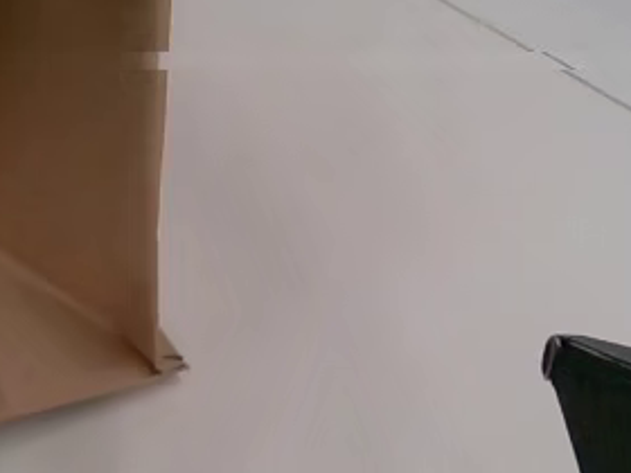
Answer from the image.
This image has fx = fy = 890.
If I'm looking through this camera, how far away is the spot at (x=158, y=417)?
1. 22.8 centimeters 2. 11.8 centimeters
1. 22.8 centimeters
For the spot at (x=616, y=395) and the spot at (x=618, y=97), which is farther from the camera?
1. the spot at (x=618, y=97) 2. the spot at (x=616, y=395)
1. the spot at (x=618, y=97)
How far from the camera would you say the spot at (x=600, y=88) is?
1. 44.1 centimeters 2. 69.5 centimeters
1. 44.1 centimeters
